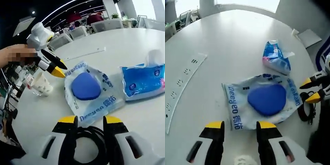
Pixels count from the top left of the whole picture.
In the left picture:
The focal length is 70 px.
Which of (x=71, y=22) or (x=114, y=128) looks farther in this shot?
(x=71, y=22)

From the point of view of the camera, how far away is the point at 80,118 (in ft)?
0.49

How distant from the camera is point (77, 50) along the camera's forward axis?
0.51 meters

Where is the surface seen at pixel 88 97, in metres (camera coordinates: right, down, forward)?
(0.014, 0.038, 0.184)

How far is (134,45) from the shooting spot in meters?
0.28

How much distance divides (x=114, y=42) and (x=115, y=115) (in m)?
0.43

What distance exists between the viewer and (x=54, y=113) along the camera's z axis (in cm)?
21.2

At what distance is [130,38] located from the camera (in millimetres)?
345

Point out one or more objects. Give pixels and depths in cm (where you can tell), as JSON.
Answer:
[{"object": "black cable coil", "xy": [87, 144]}, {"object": "blue tissue pack", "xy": [144, 82], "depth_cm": 12.0}]

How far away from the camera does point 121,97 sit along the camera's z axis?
0.508ft

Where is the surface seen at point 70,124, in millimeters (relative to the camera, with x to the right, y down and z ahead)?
(-15, 53, 80)

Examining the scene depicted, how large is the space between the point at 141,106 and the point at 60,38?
46.92 inches

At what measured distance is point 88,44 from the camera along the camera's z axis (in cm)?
51.2

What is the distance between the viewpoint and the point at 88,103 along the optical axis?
17.6 cm

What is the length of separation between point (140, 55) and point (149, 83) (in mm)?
176

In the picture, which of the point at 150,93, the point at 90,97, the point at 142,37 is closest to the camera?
the point at 150,93

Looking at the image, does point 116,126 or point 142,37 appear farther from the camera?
point 142,37

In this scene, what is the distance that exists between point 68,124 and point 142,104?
0.16 metres
